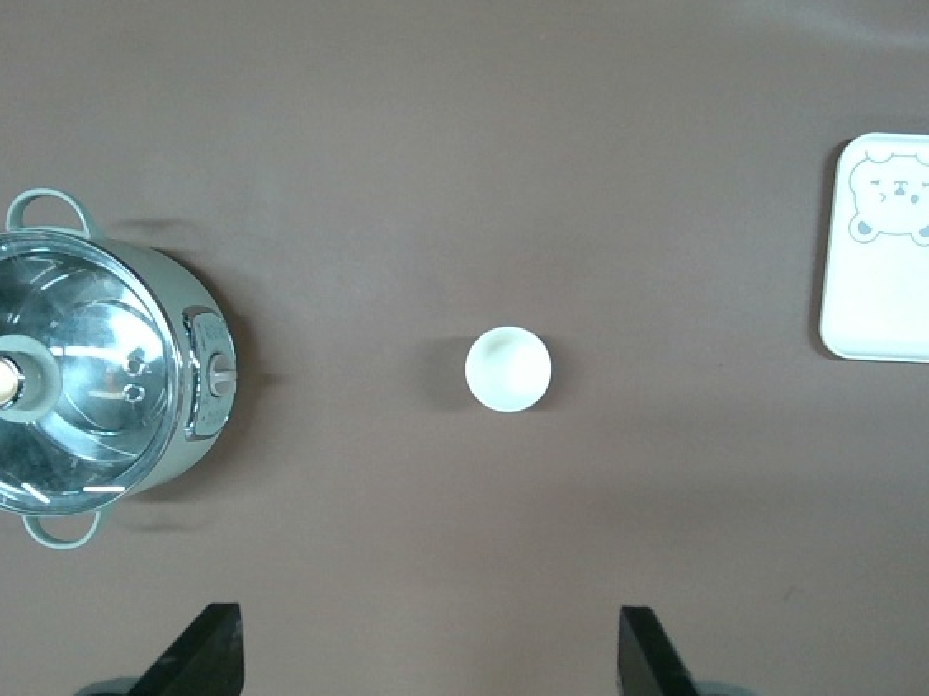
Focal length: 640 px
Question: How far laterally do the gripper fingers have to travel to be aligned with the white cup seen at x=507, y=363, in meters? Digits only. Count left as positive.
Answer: -0.04

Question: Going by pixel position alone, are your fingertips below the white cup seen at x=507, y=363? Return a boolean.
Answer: true

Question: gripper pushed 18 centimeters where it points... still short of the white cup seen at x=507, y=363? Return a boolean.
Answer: true

